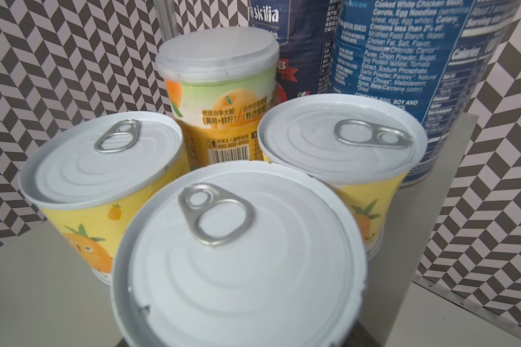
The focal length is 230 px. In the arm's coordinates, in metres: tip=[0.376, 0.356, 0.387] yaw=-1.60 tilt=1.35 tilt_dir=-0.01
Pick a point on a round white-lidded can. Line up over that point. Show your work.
Round white-lidded can: pixel (240, 271)
Spot straight below the gripper: (237, 330)
Gap right in the image: about 0.004 m
Gap up in the image: about -0.001 m
Image right, in the arm's axes = (cos(yaw), sin(yaw)) = (cos(-1.60), sin(-1.60)) = (-0.029, -1.000)
Image up, in the arm's axes = (-sin(yaw), cos(yaw)) = (1.000, -0.029)
Move = gap right * image right + gap up * image up = 0.004 * (-0.029, -1.000) + (-0.001) * (1.000, -0.029) = (-0.001, -0.004) m
New position = tip + move = (0.376, 0.356) + (-0.001, -0.004) = (0.375, 0.352) m
Distance to move = sqrt((-0.001)^2 + (-0.004)^2) = 0.004 m
Lined up before the move (within 0.02 m)? 0.004 < 0.02, so yes
